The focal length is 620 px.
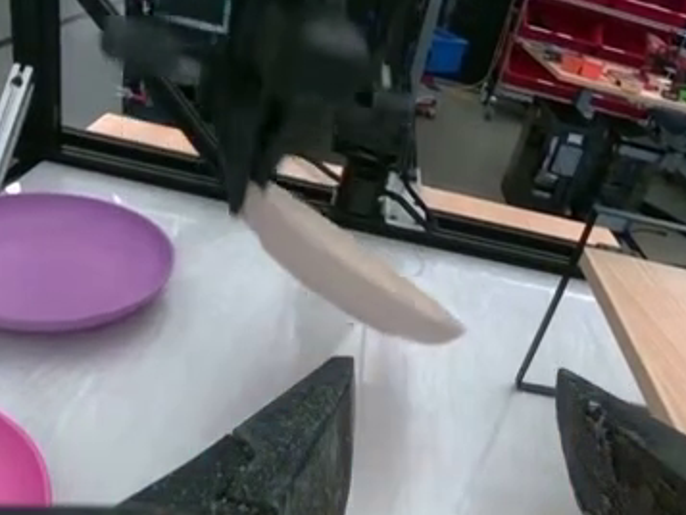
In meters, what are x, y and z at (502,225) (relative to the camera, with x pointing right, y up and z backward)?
(0.206, 0.041, -0.790)

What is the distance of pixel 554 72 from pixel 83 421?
289.7 centimetres

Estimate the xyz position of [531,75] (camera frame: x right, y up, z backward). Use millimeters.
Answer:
(1109, 1065, -3602)

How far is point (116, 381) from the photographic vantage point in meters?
0.46

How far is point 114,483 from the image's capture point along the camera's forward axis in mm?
385

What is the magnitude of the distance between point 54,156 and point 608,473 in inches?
29.11

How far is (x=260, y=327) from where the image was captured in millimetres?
540

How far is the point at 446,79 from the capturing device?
392.0 cm

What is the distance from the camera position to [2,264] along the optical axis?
536mm

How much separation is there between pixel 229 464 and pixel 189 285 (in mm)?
517

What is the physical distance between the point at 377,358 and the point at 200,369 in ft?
0.48

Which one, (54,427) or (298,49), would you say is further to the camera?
(54,427)

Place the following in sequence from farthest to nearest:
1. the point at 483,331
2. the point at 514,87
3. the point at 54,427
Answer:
the point at 514,87 → the point at 483,331 → the point at 54,427

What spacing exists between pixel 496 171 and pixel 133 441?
3.13 m

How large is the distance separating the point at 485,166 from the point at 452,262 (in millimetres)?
2808

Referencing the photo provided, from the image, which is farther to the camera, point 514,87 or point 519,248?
point 514,87

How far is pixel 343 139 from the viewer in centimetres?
69.3

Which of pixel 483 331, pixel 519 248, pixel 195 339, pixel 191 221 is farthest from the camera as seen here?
pixel 519 248

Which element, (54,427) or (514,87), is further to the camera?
(514,87)

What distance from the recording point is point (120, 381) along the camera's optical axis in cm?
45.7

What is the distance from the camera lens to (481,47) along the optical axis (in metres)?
3.84

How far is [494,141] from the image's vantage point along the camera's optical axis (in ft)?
12.34

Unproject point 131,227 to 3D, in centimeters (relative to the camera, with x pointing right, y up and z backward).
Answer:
(-19.4, 2.7, -59.0)
